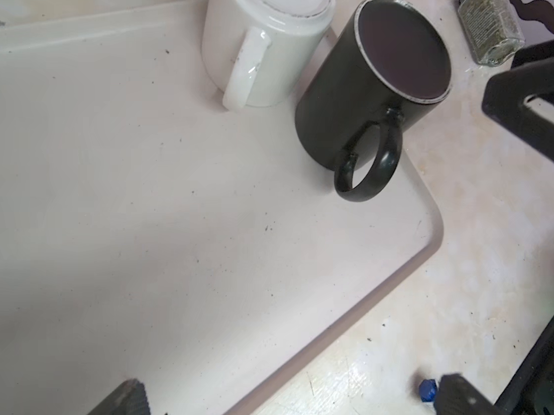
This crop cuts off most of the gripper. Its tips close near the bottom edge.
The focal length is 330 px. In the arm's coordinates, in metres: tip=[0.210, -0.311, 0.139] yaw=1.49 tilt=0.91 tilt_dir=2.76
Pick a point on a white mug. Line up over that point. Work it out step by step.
White mug: pixel (270, 11)
Spot straight below the gripper: (212, 378)
Gap right in the picture ≈ 0.005 m
Gap up in the picture ≈ 0.192 m
Picture right, in the arm's axes = (cos(yaw), sin(yaw)) = (cos(1.49), sin(1.49)) = (0.081, 0.997)
Picture up, in the arm's axes = (-sin(yaw), cos(yaw)) = (-0.997, 0.081)
Move = gap right × picture right + gap up × picture up = 0.005 × (0.081, 0.997) + 0.192 × (-0.997, 0.081) = (-0.191, 0.021) m
Goal = tip + move = (0.210, -0.311) + (-0.191, 0.021) = (0.019, -0.290) m
Length of the move = √((-0.191)² + 0.021²) = 0.192 m
Lined up before the move (within 0.02 m)? 0.192 ≥ 0.02, so no
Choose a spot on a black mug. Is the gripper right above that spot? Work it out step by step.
Black mug: pixel (383, 78)
Spot straight below the gripper: (212, 378)
Gap right in the picture ≈ 0.072 m
Gap up in the picture ≈ 0.155 m
Picture right, in the arm's axes = (cos(yaw), sin(yaw)) = (cos(1.49), sin(1.49)) = (0.081, 0.997)
Picture up, in the arm's axes = (-sin(yaw), cos(yaw)) = (-0.997, 0.081)
Move = gap right × picture right + gap up × picture up = 0.072 × (0.081, 0.997) + 0.155 × (-0.997, 0.081) = (-0.149, 0.084) m
Goal = tip + move = (0.210, -0.311) + (-0.149, 0.084) = (0.061, -0.227) m
Length of the move = √((-0.149)² + 0.084²) = 0.171 m
Lined up (within 0.02 m)? 0.171 ≥ 0.02, so no
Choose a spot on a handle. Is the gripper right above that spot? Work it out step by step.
Handle: pixel (257, 41)
Spot straight below the gripper: (212, 378)
Gap right in the picture ≈ 0.000 m
Gap up in the picture ≈ 0.180 m
Picture right, in the arm's axes = (cos(yaw), sin(yaw)) = (cos(1.49), sin(1.49)) = (0.081, 0.997)
Picture up, in the arm's axes = (-sin(yaw), cos(yaw)) = (-0.997, 0.081)
Move = gap right × picture right + gap up × picture up = 0.000 × (0.081, 0.997) + 0.180 × (-0.997, 0.081) = (-0.179, 0.015) m
Goal = tip + move = (0.210, -0.311) + (-0.179, 0.015) = (0.031, -0.296) m
Length of the move = √((-0.179)² + 0.015²) = 0.180 m
Lined up (within 0.02 m)? 0.180 ≥ 0.02, so no
